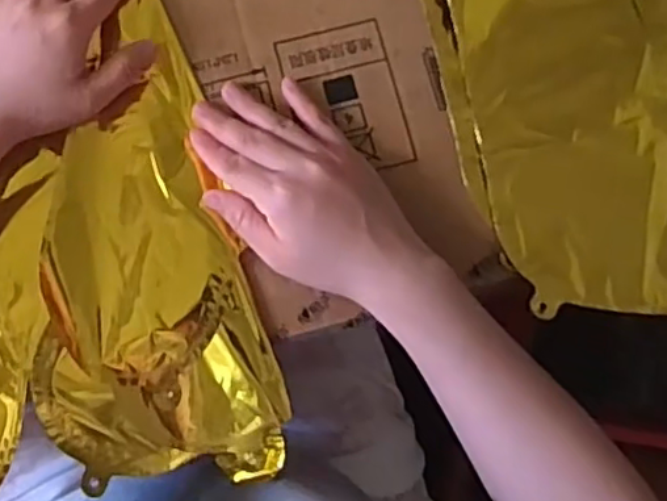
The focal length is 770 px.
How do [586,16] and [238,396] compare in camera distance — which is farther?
[586,16]

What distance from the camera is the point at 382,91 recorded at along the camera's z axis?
46.9 cm

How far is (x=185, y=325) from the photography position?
1.436ft

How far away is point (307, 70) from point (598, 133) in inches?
7.04

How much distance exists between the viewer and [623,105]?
497 mm

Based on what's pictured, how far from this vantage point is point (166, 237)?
435mm

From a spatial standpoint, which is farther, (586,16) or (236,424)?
(586,16)

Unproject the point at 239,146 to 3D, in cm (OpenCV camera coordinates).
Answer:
(-5.3, -5.8, 42.7)

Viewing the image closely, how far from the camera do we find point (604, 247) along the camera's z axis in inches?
19.26

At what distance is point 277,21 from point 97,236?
6.59 inches

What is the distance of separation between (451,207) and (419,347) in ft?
0.301

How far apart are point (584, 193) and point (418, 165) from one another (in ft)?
0.329

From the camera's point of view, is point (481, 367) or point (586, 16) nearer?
point (481, 367)

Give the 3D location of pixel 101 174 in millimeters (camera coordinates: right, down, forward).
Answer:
(-133, -43, 427)

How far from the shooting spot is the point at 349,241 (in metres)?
0.413

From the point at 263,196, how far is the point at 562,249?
18.4 cm

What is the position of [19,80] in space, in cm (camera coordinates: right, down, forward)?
(-16.6, -8.9, 38.3)

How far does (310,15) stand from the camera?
0.461 m

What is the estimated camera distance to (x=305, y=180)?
0.409 m

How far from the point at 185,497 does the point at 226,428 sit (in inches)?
3.07

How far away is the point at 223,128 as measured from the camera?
0.433 m
